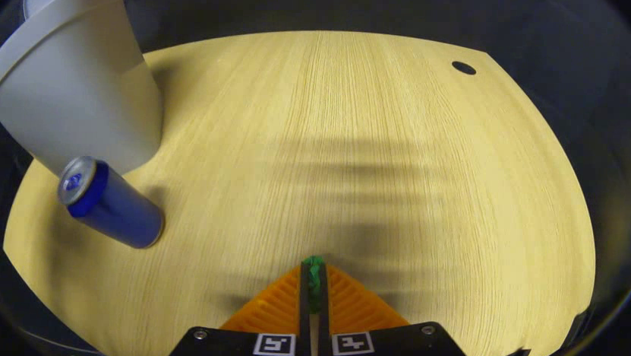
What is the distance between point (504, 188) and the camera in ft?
0.657

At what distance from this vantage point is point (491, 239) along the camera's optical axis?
0.563ft

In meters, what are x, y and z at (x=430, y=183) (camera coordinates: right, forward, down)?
(0.107, 0.208, 0.007)

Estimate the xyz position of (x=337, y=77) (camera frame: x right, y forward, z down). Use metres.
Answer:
(0.031, 0.308, -0.155)

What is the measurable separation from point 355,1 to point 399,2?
0.281 ft

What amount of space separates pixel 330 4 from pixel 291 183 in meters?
0.412

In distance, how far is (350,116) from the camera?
0.261 metres

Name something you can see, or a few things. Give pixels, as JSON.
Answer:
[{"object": "blue pop can", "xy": [110, 204]}, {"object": "bin", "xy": [75, 93]}]

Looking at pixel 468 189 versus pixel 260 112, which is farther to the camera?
pixel 260 112

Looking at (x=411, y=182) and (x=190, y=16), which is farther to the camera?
(x=190, y=16)

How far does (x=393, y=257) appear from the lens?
0.172 meters

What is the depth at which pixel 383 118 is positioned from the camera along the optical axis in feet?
0.846

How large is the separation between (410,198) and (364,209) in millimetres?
43

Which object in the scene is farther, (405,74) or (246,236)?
(405,74)

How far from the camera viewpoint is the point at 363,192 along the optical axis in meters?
0.206

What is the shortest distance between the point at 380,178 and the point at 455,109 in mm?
171

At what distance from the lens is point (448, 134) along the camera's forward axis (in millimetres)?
243

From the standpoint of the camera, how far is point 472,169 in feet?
0.705
